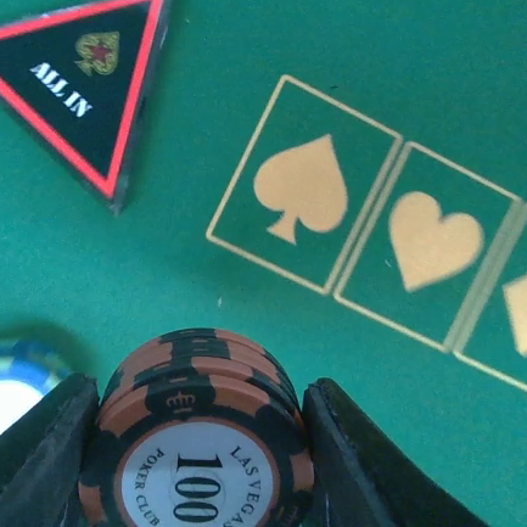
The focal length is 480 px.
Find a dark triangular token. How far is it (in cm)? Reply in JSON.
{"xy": [71, 67], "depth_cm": 13.2}
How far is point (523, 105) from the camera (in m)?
0.151
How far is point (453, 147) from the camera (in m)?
0.150
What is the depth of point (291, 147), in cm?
14.7
